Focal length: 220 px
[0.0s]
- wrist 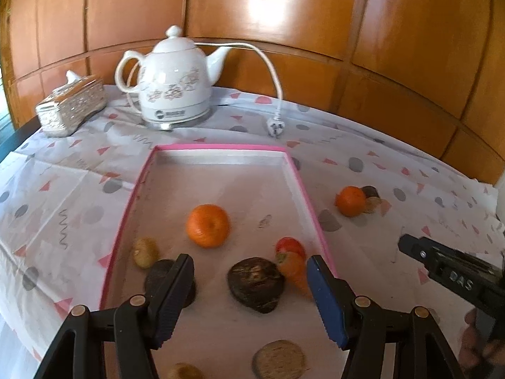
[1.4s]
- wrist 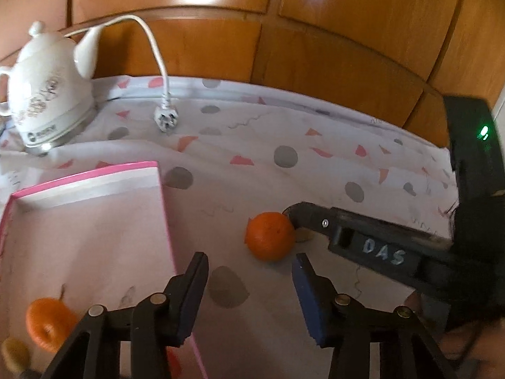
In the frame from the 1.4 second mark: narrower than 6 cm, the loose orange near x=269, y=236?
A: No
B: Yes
B
